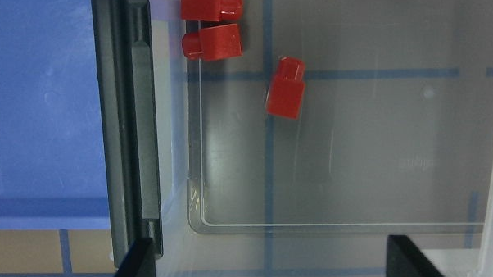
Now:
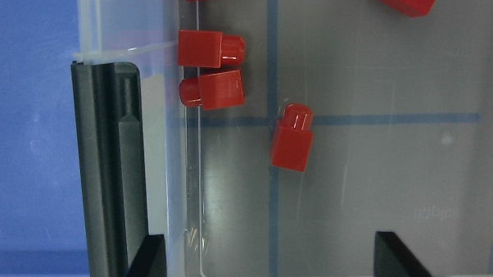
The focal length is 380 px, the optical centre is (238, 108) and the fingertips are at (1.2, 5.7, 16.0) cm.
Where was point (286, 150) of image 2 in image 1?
[280, 99]
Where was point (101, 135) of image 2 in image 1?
[116, 55]
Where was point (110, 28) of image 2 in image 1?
out of view
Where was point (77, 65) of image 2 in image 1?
out of view
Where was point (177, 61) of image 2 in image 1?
[180, 15]
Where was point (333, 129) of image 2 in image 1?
[323, 84]
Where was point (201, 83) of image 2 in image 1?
[202, 35]
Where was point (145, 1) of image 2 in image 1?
out of view
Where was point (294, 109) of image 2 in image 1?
[287, 60]
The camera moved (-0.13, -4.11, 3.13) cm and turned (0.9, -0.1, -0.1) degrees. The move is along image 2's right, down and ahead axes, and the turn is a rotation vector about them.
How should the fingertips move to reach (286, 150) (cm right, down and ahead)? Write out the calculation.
In image 1: (280, 99)
Lens distortion: small
Corrected for the turn = (280, 99) rotated by (-0.9, 0.1, 0.1) degrees = (281, 105)
Parallax in y = 105 - 150 = -45 px
Pixels from centre = 105 - 108 = -3 px
Depth = (focal length × move down - pixels from centre × move ahead) / parallax = (380 × (-4.11) - (-3) × 3.13) / (-45) = (-1561.8 - (-9.39)) / (-45) = -1552.41 / (-45) = 34.5 cm
Right of the camera = (x - centre x) × depth / focal length = (286 - 238) × 34.5 / 380 = 4.4 cm
Down from the camera = (y - centre y) × depth / focal length = (150 - 108) × 34.5 / 380 = 3.8 cm
Offset = (right, down, depth) - fingertips = (4.4, 3.8, 34.5) - (1.2, 5.7, 16.0) = (3.2, -1.9, 18.5) cm
Between the fingers? no
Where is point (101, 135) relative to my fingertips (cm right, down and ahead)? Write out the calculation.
In image 1: (116, 55)
Lens distortion: small
Corrected for the turn = (116, 55) rotated by (-0.9, 0.1, 0.1) degrees = (117, 61)
Parallax in y = 61 - 135 = -74 px
Pixels from centre = 61 - 108 = -47 px
Depth = (focal length × move down - pixels from centre × move ahead) / parallax = (380 × (-4.11) - (-47) × 3.13) / (-74) = (-1561.8 - (-147.11)) / (-74) = -1414.69 / (-74) = 19.1 cm
Right of the camera = (x - centre x) × depth / focal length = (101 - 238) × 19.1 / 380 = -6.9 cm
Down from the camera = (y - centre y) × depth / focal length = (135 - 108) × 19.1 / 380 = 1.4 cm
Offset = (right, down, depth) - fingertips = (-6.9, 1.4, 19.1) - (1.2, 5.7, 16.0) = (-8.1, -4.3, 3.1) cm
Between the fingers? no
